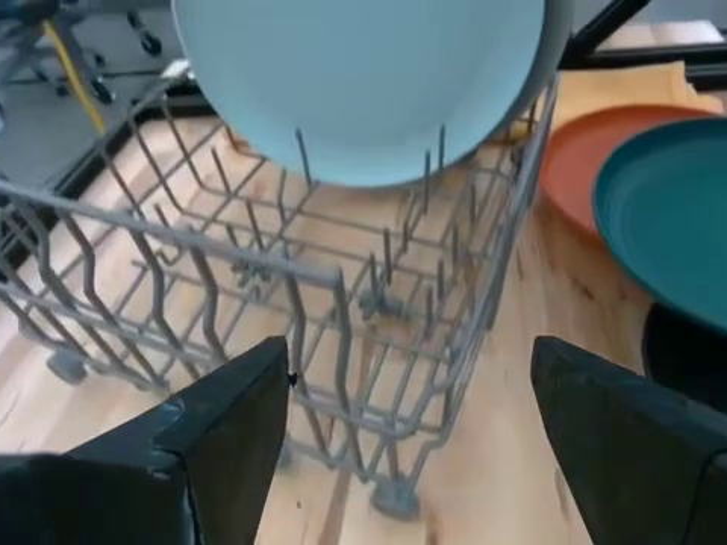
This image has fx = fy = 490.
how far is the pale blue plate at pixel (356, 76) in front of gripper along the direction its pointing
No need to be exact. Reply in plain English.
Roughly 32 cm.

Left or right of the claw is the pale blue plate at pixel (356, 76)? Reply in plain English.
Left.

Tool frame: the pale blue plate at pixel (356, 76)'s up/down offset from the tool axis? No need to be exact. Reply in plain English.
Target offset 7 cm up.

